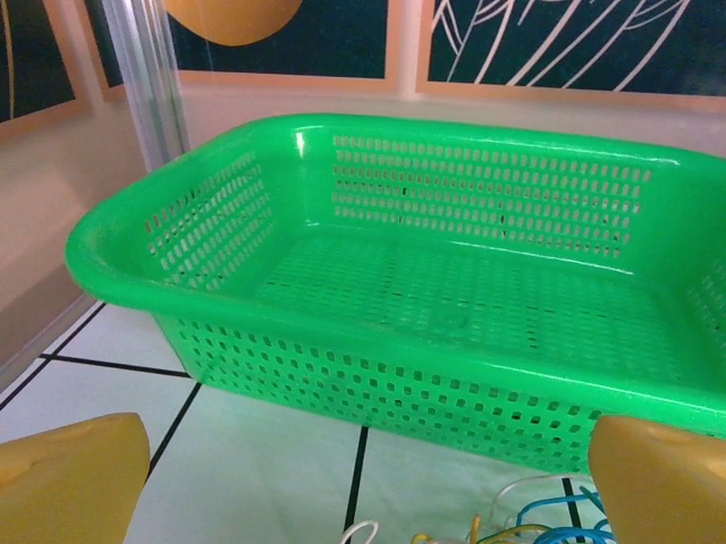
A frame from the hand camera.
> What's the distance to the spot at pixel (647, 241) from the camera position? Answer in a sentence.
The spot at pixel (647, 241) sits 34.2 cm from the camera.
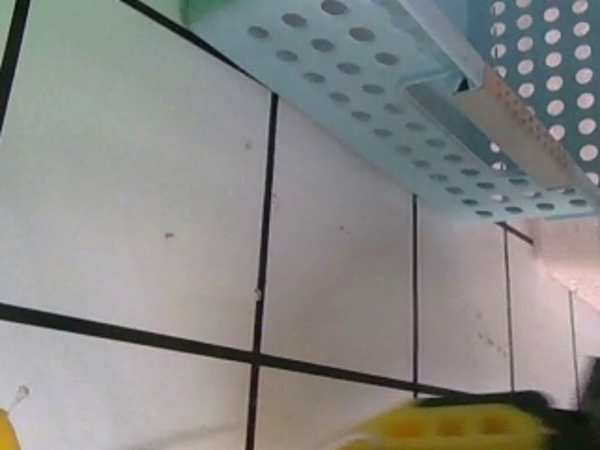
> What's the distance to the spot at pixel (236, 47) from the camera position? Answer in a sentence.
The spot at pixel (236, 47) sits 24.7 cm from the camera.
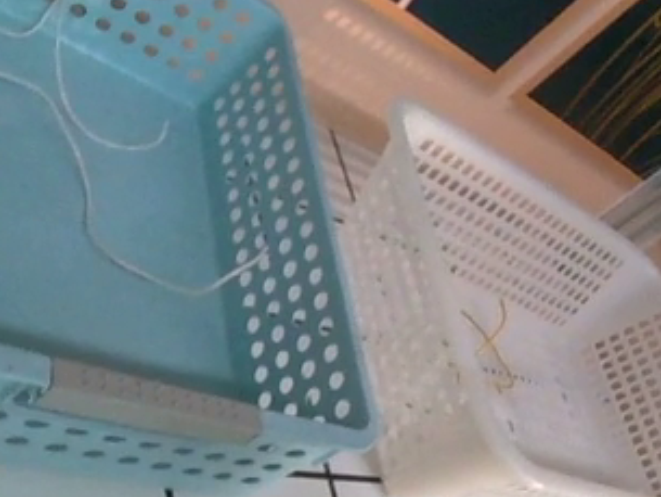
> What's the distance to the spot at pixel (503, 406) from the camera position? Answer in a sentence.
The spot at pixel (503, 406) sits 60.5 cm from the camera.
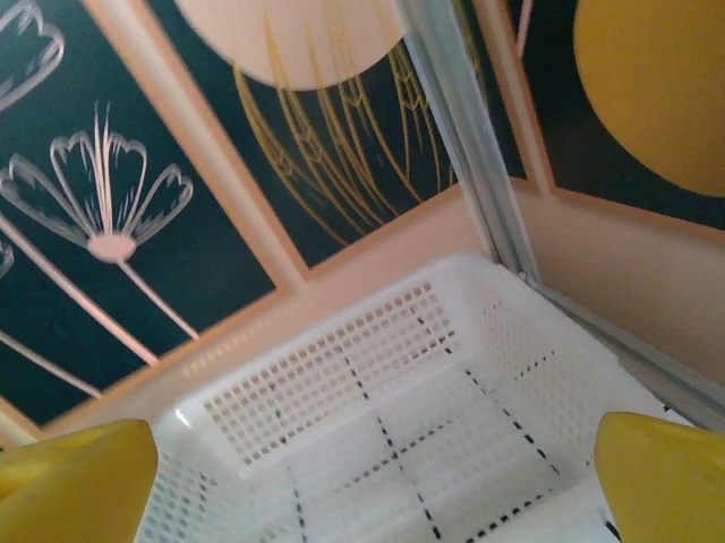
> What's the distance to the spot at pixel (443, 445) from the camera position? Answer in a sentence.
The spot at pixel (443, 445) sits 38.2 cm from the camera.
